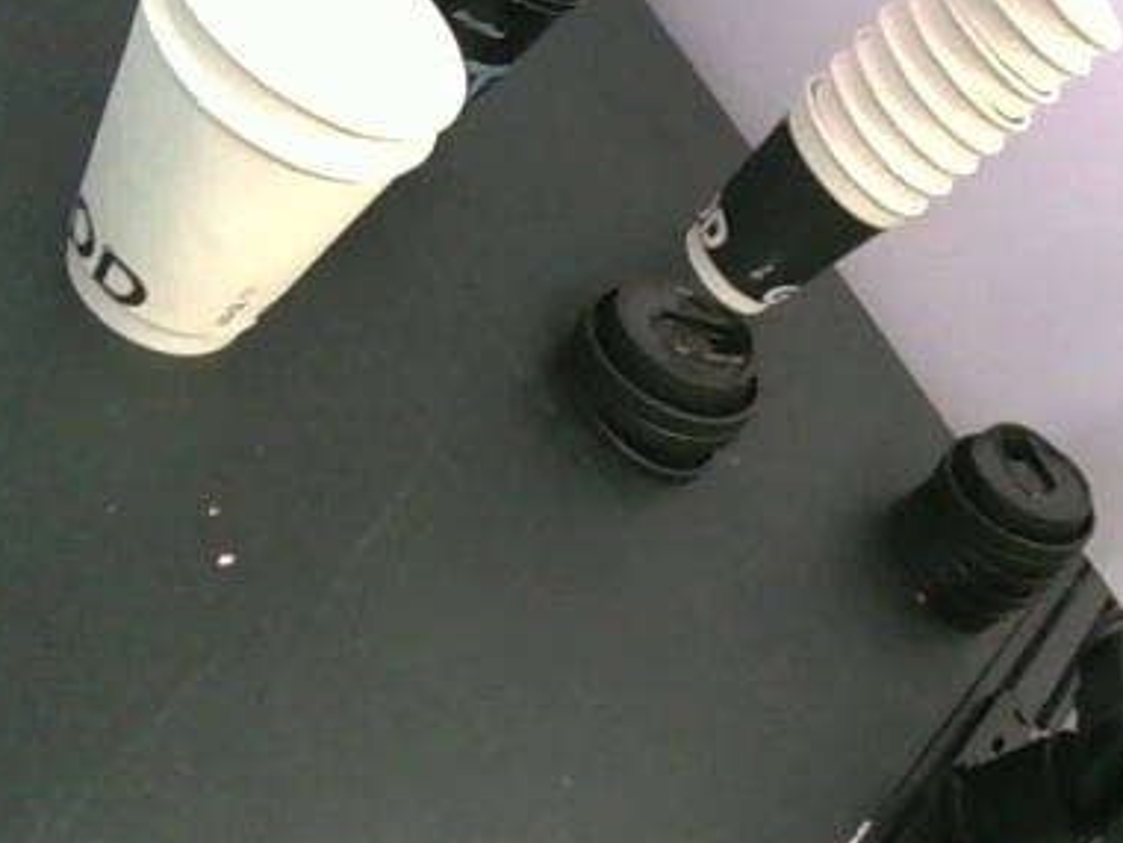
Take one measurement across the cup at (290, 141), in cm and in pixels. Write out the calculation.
True span ≈ 8.4 cm
Edge pixels: (112, 90), (398, 173)
Span in the image = √((398 - 112)² + (173 - 90)²) = 298 px
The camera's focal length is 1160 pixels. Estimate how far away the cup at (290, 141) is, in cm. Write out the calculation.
Depth = focal length · true span / span in the image = 1160 · 8.4 / 298 = 32.7 cm
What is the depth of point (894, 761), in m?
0.54
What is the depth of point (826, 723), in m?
0.52
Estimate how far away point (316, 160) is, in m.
0.32
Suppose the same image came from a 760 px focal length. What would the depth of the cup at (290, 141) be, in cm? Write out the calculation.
Depth = focal length · true span / span in the image = 760 · 8.4 / 298 = 21.4 cm
